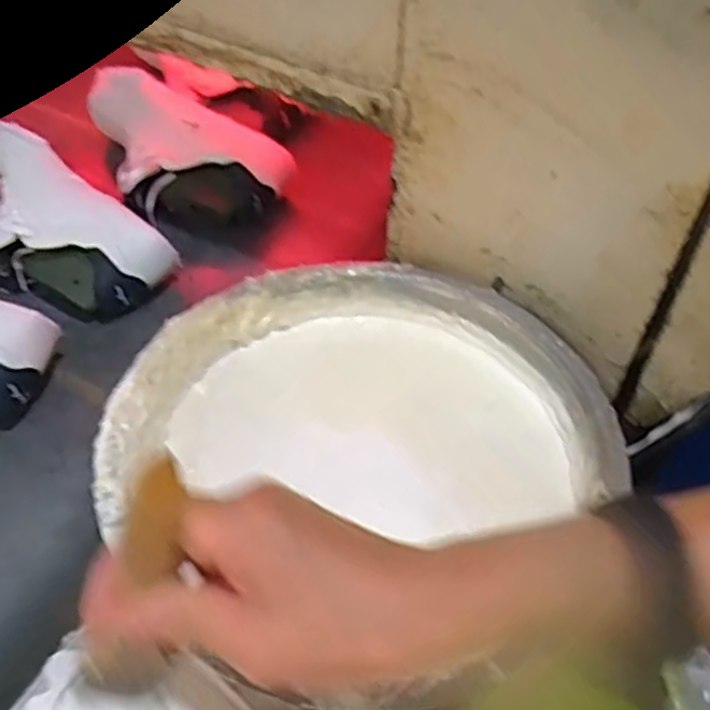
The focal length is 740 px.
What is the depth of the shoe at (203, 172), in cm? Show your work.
Edge pixels: (86, 100), (283, 204)
Actual span parallel to the image plane ≈ 25.2 cm
Apparent span = √((283 − 86)² + (204 − 100)²) = 223 px
Depth = focal length × actual span ÷ apparent span = 740 × 25.2 ÷ 223 = 83.6 cm
